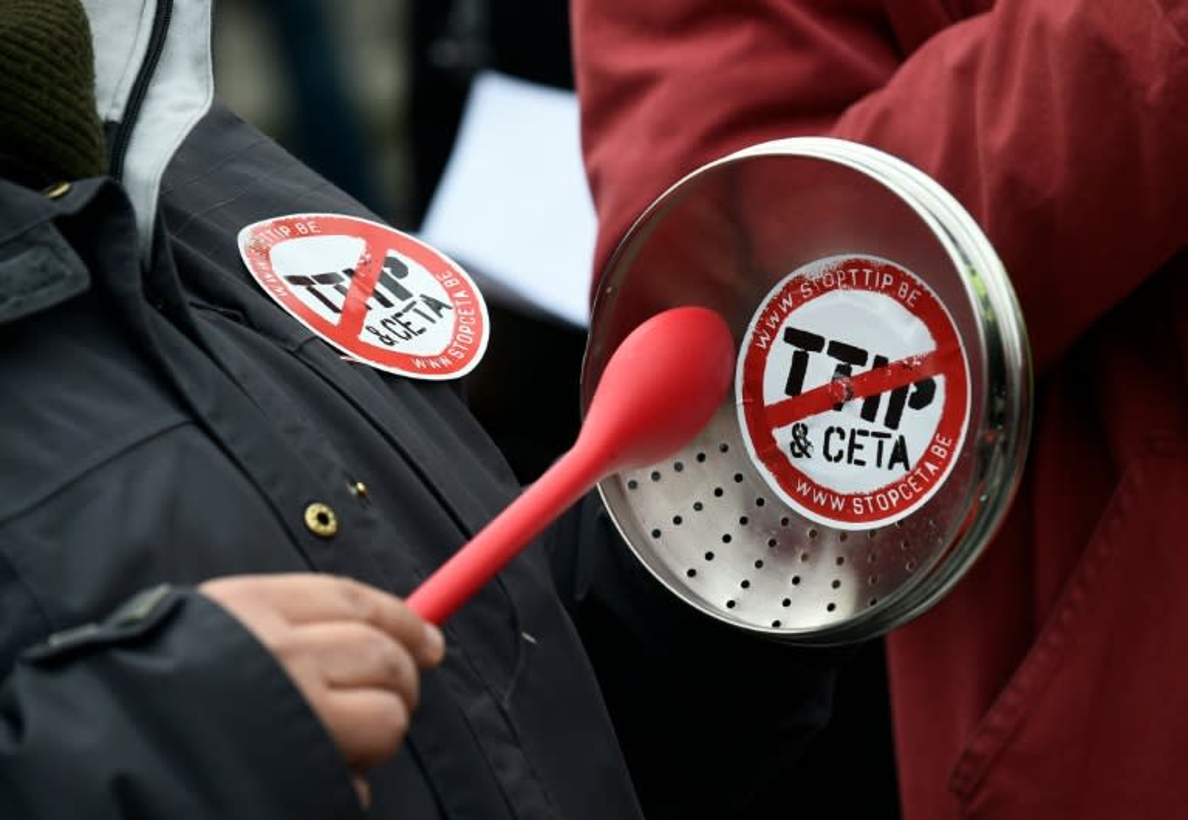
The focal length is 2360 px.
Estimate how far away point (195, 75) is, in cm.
91.4
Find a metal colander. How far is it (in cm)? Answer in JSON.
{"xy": [721, 472], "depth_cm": 89.2}
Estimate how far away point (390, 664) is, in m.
0.716
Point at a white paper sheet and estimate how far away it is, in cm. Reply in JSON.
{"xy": [518, 198], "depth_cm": 150.5}
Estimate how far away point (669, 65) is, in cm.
97.7
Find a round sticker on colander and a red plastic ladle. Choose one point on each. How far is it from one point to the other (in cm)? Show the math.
Round sticker on colander: pixel (853, 392), depth: about 86.3 cm
Red plastic ladle: pixel (605, 443), depth: about 81.6 cm
Offset across the image: about 9.2 cm
Depth offset = 86.3 - 81.6 = 4.7 cm
Distance = sqrt(offset across the image^2 + depth offset^2) = sqrt(9.2^2 + 4.7^2) = 10.3 cm
